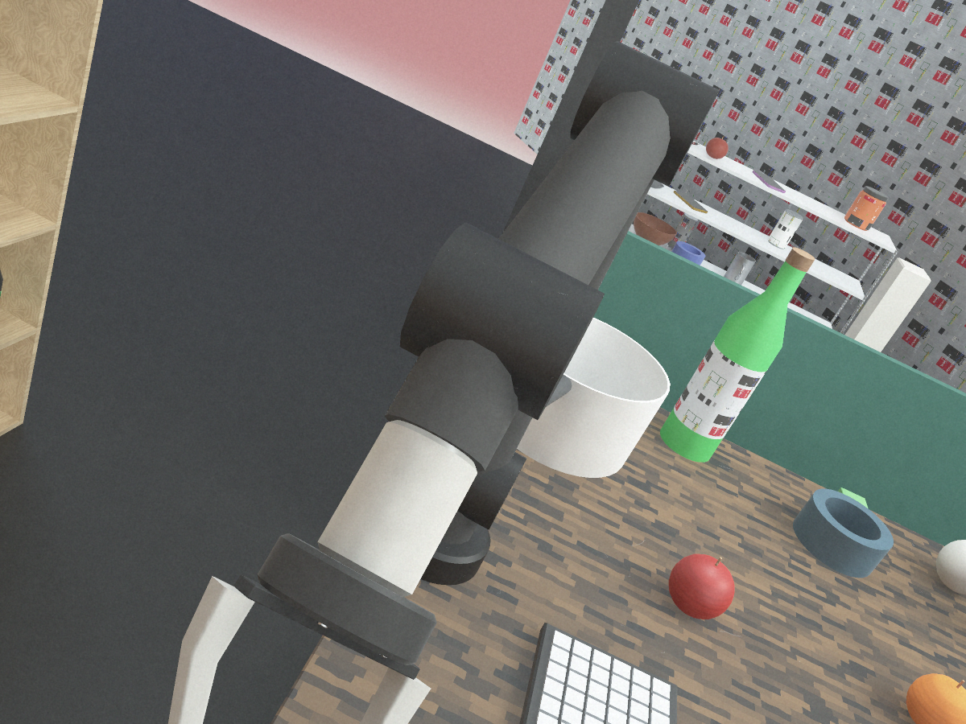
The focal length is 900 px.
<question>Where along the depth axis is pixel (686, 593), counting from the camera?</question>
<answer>0.882 metres.</answer>
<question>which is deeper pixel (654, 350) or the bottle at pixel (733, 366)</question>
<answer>Pixel (654, 350).</answer>
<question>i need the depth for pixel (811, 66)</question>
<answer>4.168 metres.</answer>
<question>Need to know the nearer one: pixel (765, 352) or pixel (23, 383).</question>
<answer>Pixel (765, 352).</answer>
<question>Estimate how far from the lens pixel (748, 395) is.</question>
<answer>1.154 metres.</answer>
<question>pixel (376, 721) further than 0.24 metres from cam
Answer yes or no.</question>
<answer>Yes.</answer>
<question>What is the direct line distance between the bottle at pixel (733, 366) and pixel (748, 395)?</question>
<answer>0.052 metres.</answer>
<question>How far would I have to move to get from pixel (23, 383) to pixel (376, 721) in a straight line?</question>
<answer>1.806 metres.</answer>
